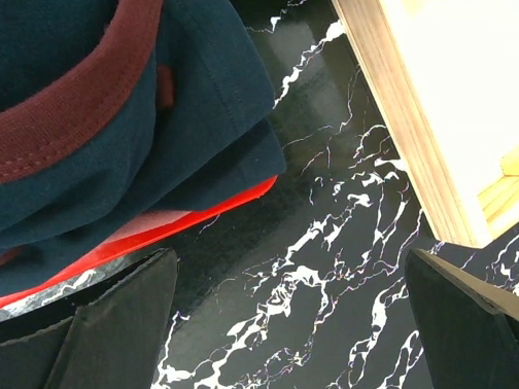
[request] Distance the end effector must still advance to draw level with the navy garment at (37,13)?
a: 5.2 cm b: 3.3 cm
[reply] b: 3.3 cm
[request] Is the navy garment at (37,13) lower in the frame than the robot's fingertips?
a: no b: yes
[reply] a: no
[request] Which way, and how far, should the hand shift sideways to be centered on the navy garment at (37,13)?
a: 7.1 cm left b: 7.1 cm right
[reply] a: 7.1 cm left
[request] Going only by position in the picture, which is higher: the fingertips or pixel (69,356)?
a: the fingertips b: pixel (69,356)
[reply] a: the fingertips
